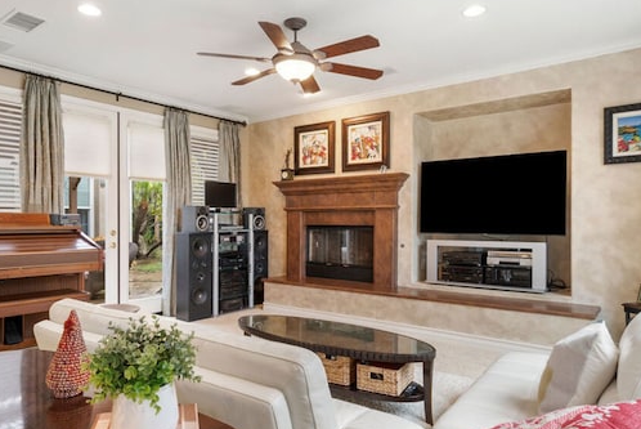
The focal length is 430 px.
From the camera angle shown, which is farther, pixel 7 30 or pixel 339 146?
pixel 339 146

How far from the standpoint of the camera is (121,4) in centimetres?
299

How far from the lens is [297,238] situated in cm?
581

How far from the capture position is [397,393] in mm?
2487

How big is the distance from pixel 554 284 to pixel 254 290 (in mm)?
3569

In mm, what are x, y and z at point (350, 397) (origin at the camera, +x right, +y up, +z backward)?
(186, -1151, -2711)

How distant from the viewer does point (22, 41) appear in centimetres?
352

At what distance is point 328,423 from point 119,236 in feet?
14.0

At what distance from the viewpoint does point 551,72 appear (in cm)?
431

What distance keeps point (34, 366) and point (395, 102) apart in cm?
454

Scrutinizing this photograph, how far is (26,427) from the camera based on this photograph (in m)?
1.08

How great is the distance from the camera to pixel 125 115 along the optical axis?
4.87 metres

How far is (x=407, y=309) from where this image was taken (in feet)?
15.2

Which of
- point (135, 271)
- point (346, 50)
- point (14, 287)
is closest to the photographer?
point (346, 50)

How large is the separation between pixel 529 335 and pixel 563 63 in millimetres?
2538

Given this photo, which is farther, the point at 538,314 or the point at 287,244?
the point at 287,244

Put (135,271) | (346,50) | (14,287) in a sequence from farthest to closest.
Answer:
(135,271)
(14,287)
(346,50)

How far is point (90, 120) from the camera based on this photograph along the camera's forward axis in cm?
458

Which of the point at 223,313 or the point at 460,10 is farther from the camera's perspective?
the point at 223,313

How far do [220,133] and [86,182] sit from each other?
1940mm

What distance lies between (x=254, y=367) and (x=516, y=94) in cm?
418

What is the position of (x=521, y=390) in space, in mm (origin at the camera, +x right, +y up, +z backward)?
(898, -792, -1983)

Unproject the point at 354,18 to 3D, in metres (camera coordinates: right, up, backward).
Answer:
(0.25, 1.47, -3.32)
